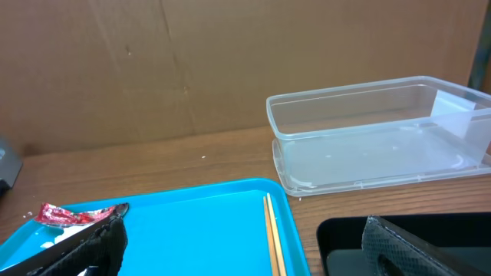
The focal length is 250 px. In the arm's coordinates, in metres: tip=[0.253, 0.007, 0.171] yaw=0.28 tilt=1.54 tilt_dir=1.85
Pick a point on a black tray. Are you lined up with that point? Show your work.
Black tray: pixel (457, 232)
Spot straight below the gripper: below the picture
Error right in the picture ≈ 0.201 m
Error up in the picture ≈ 0.116 m
Picture right, in the arm's axes = (cos(yaw), sin(yaw)) = (cos(0.28), sin(0.28)) = (0.961, 0.276)
Picture up, in the arm's axes = (-sin(yaw), cos(yaw)) = (-0.276, 0.961)
Move = error right × picture right + error up × picture up = 0.201 × (0.961, 0.276) + 0.116 × (-0.276, 0.961) = (0.161, 0.167) m
Target = tip + move = (0.253, 0.007) + (0.161, 0.167) = (0.414, 0.174) m
Length of the move = √(0.161² + 0.167²) = 0.232 m
Lined up (within 0.02 m)? 0.232 ≥ 0.02, so no
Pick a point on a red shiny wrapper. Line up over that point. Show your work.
Red shiny wrapper: pixel (55, 217)
Spot straight below the gripper: below the picture
Error right in the picture ≈ -0.308 m
Error up in the picture ≈ 0.206 m
Picture right, in the arm's axes = (cos(yaw), sin(yaw)) = (cos(0.28), sin(0.28)) = (0.961, 0.276)
Picture up, in the arm's axes = (-sin(yaw), cos(yaw)) = (-0.276, 0.961)
Move = error right × picture right + error up × picture up = -0.308 × (0.961, 0.276) + 0.206 × (-0.276, 0.961) = (-0.353, 0.113) m
Target = tip + move = (0.253, 0.007) + (-0.353, 0.113) = (-0.100, 0.120) m
Length of the move = √((-0.353)² + 0.113²) = 0.371 m
Lined up before the move (within 0.02 m)? 0.371 ≥ 0.02, so no
